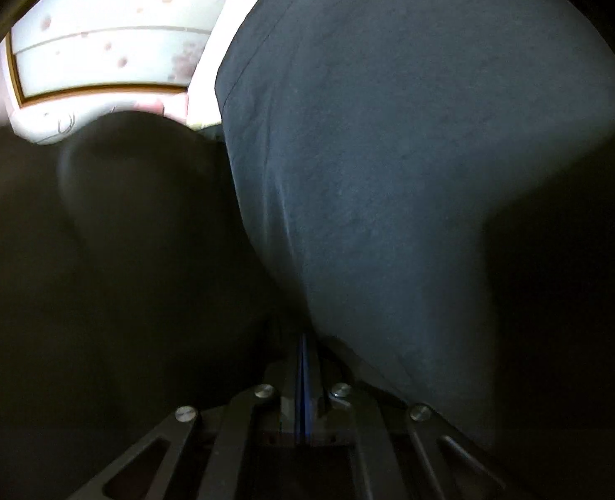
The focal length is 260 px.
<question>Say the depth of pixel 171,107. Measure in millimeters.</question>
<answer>1087 millimeters</answer>
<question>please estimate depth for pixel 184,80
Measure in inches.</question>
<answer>69.8 inches</answer>
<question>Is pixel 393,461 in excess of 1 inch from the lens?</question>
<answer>yep</answer>
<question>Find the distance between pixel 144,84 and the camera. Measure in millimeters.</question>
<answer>1587 millimeters</answer>
